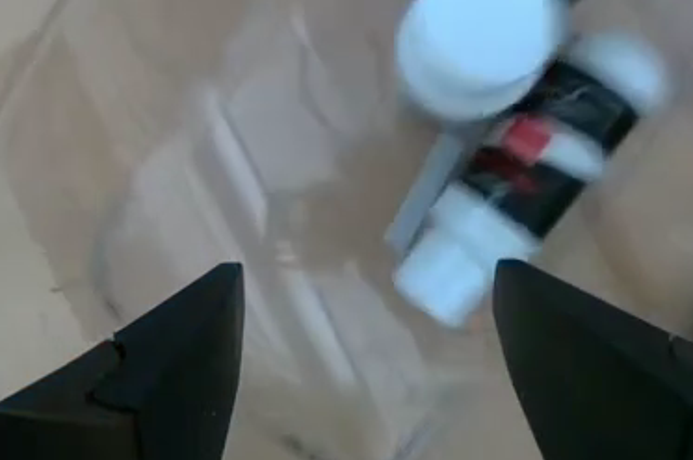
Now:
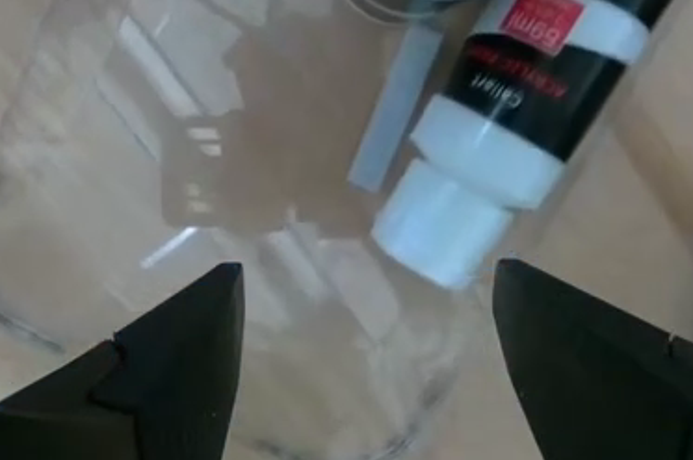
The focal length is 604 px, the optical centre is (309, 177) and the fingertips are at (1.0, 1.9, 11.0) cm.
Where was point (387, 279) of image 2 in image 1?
[407, 321]
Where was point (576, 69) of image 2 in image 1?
[549, 178]
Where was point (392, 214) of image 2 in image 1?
[411, 267]
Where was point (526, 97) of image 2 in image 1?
[512, 192]
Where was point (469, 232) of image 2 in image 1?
[466, 285]
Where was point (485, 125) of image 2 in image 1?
[485, 206]
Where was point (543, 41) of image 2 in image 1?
[524, 155]
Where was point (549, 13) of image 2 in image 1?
[529, 138]
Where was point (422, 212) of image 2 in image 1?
[434, 267]
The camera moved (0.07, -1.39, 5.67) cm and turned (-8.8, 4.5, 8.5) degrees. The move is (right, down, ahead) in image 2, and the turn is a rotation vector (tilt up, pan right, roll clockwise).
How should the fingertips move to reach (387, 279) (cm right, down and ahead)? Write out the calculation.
Match in image 1: (407, 321)
Lens distortion: small
Corrected for the turn = (407, 321) rotated by (8.8, -4.5, -8.5) degrees = (370, 213)
Shift in y = 213 - 279 = -66 px
Pixels from centre = 213 - 177 = 36 px
Depth = (focal length · move down - pixels from centre · move ahead) / shift = (604 · (-1.39) - 36 · 5.67) / (-66) = (-839.56 - 204.12) / (-66) = -1043.68 / (-66) = 15.8 cm
Right of the camera = (x - centre x) · depth / focal length = (387 - 309) · 15.8 / 604 = 2.0 cm
Down from the camera = (y - centre y) · depth / focal length = (279 - 177) · 15.8 / 604 = 2.7 cm
Offset = (right, down, depth) - fingertips = (2.0, 2.7, 15.8) - (1.0, 1.9, 11.0) = (1.0, 0.8, 4.8) cm
Between the fingers? no
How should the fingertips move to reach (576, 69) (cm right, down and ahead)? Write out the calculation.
Match in image 1: (549, 178)
Lens distortion: small
Corrected for the turn = (549, 178) rotated by (8.8, -4.5, -8.5) degrees = (490, 54)
Shift in x = 490 - 576 = -86 px
Pixels from centre = 490 - 309 = 181 px
Depth = (focal length · move right - pixels from centre · move ahead) / shift = (604 · 0.07 - 181 · 5.67) / (-86) = (42.28 - 1026.27) / (-86) = -983.99 / (-86) = 11.4 cm
Right of the camera = (x - centre x) · depth / focal length = (576 - 309) · 11.4 / 604 = 5.0 cm
Down from the camera = (y - centre y) · depth / focal length = (69 - 177) · 11.4 / 604 = -2.0 cm
Offset = (right, down, depth) - fingertips = (5.0, -2.0, 11.4) - (1.0, 1.9, 11.0) = (4.0, -3.9, 0.4) cm
Between the fingers? no
